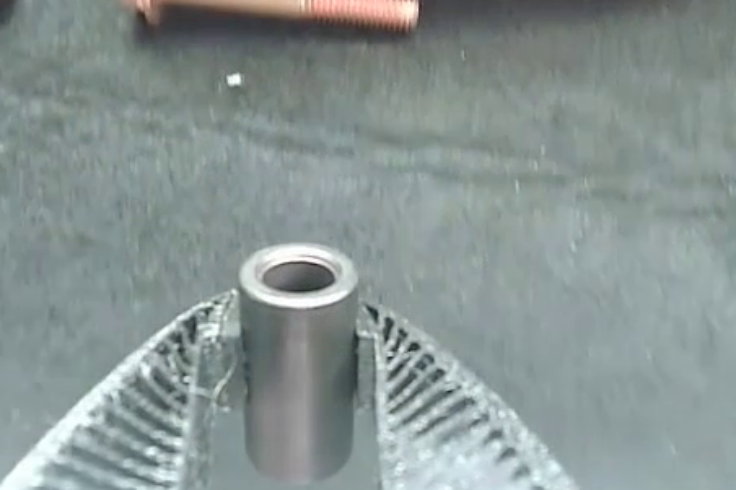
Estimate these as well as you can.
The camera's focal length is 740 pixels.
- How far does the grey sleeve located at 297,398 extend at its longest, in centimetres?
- It comes to about 4.2cm.
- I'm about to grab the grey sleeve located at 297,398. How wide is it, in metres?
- Probably around 0.018m.
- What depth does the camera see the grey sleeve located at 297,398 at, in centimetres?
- Roughly 12.0cm from the viewpoint.
